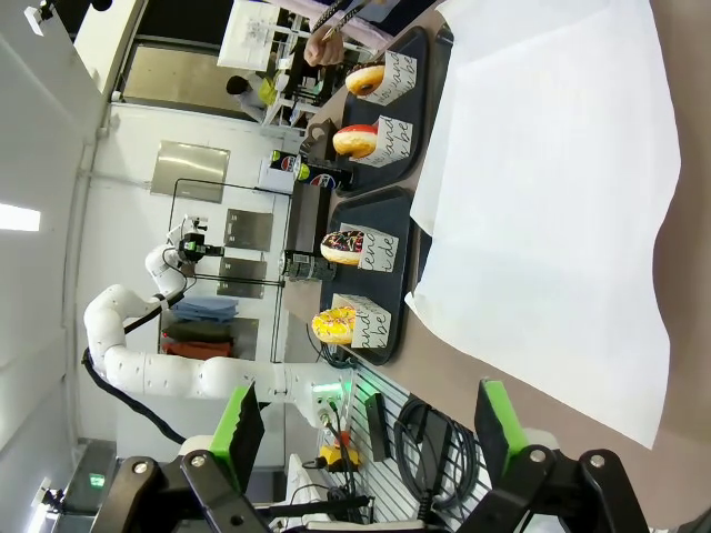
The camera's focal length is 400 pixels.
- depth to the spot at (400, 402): 73.4 cm.
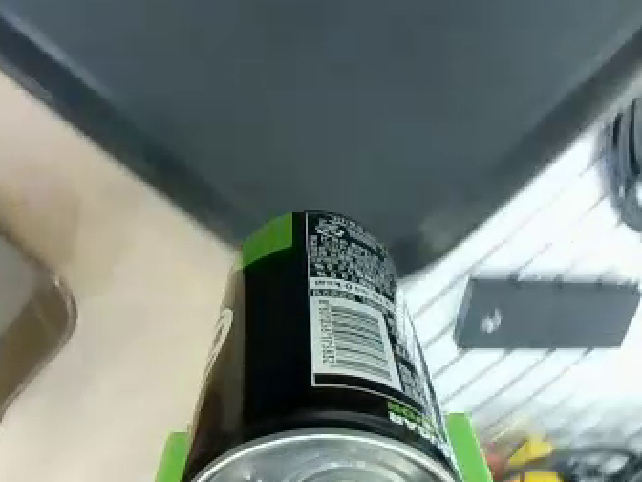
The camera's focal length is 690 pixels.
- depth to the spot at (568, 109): 28.0 cm.
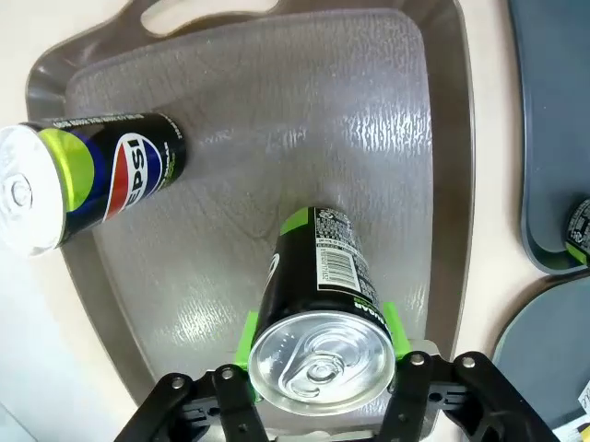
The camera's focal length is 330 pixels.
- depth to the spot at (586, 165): 18.6 cm.
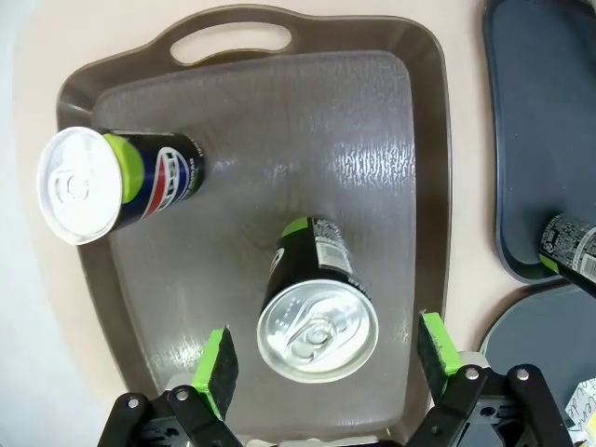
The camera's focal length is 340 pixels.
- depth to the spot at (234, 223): 24.6 cm.
